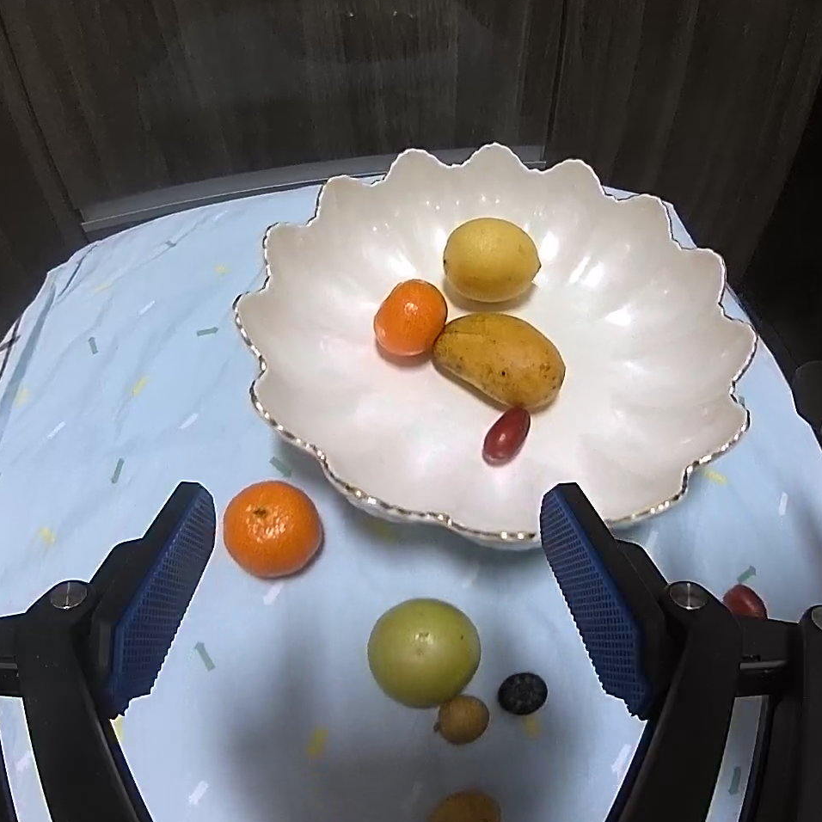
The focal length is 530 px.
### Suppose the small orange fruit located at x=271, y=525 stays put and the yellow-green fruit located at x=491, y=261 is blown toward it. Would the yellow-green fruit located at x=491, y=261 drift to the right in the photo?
no

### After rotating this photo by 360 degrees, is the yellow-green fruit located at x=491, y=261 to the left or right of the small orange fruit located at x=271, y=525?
right

